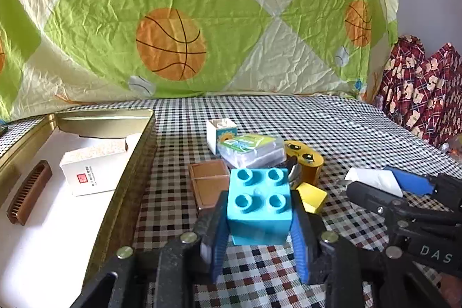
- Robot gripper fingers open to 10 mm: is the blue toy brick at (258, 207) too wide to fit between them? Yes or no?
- yes
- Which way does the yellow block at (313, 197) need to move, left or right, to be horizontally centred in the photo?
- left
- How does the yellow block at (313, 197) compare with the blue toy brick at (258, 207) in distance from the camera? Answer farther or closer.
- farther
